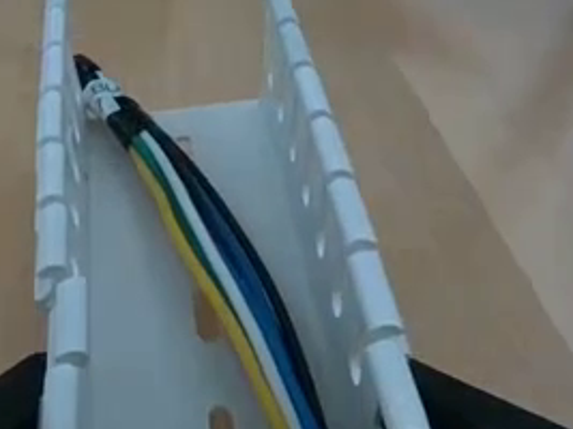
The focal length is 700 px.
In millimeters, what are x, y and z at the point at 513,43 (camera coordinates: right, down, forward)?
(100, -76, 344)

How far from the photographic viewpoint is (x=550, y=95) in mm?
314

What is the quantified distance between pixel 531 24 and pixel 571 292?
0.188 metres

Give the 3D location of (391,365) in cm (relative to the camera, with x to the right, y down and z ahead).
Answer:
(1.3, 1.9, 9.2)

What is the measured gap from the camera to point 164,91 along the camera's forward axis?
24.5cm

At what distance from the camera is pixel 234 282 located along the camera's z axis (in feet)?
0.419

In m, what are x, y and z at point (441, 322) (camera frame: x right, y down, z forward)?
(0.040, 0.029, 0.195)

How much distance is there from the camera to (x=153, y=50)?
263 millimetres

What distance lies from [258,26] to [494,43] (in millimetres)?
111

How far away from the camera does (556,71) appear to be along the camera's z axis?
33.2 centimetres

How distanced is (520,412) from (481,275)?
129mm

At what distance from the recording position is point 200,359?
134 mm

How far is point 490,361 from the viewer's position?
189 mm

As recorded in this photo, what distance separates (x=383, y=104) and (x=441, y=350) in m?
0.116

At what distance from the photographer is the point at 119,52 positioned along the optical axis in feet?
0.839

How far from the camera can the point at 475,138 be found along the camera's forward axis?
27.2cm

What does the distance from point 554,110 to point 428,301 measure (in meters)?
0.141
